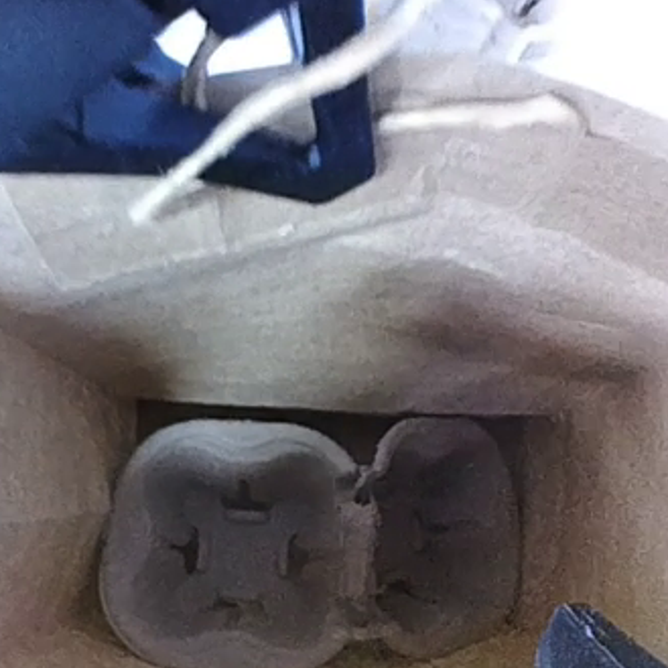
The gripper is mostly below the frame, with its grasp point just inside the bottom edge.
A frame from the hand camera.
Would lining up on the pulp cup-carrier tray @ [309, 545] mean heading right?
yes
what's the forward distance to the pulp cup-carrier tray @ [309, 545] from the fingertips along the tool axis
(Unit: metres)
0.145
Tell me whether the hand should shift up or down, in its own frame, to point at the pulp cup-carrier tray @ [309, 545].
down
